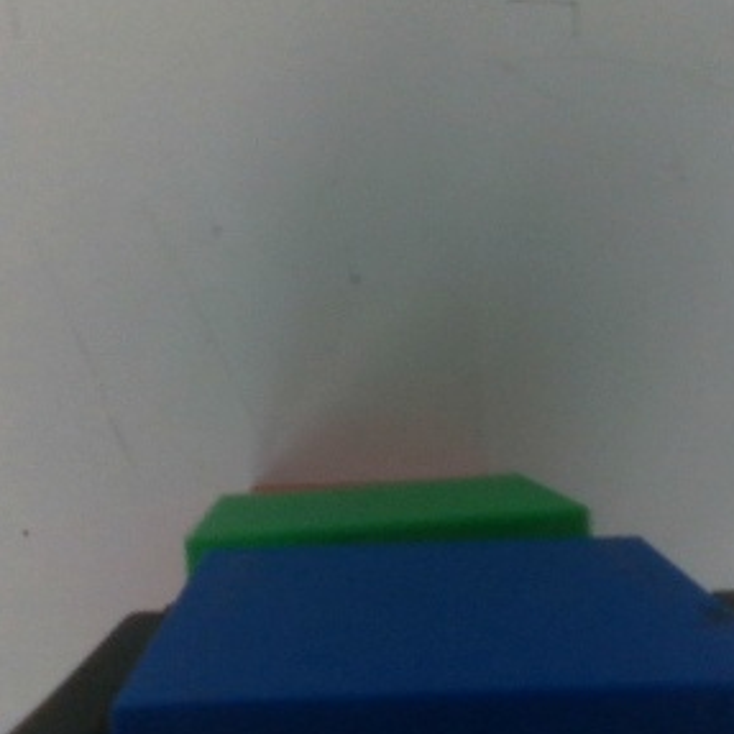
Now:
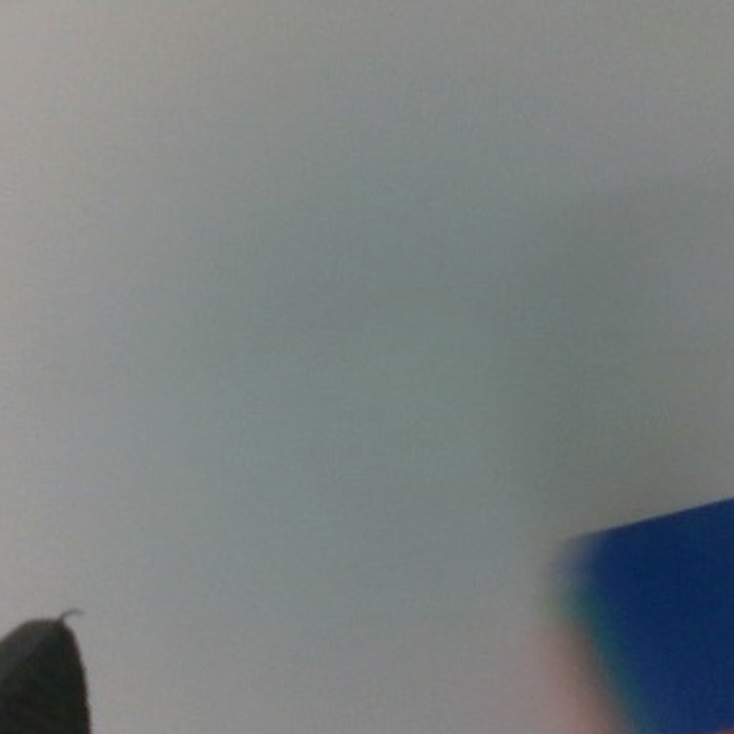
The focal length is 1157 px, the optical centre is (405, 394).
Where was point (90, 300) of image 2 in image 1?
out of view
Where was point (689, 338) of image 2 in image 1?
[629, 58]
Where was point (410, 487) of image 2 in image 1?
[67, 202]
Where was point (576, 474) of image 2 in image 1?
[366, 252]
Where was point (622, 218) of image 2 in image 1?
out of view
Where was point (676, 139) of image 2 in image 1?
out of view
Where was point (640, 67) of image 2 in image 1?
out of view
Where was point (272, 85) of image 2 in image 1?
out of view
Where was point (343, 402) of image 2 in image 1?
out of view
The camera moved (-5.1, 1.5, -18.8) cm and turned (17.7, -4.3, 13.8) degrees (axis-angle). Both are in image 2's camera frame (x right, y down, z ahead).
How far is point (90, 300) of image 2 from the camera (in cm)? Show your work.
Same point in image 1: out of view, so can't triangulate
Estimated depth ≈ 45.4 cm
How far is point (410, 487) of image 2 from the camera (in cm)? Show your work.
Same point in image 1: (67, 202)
Lens distortion: small
Corrected for the turn = (67, 202) rotated by (-17.7, 4.3, -13.8) degrees = (165, 634)
Shift in x = 165 − 410 = -245 px
Pixels from centre = 165 − 405 = -240 px
Depth = (focal length × move right − pixels from centre × move ahead) ÷ shift = (1157 × (-5.1) − (-240) × (-18.8)) ÷ (-245) = (-5900.7 − 4512) ÷ (-245) = -10412.7 ÷ (-245) = 42.5 cm
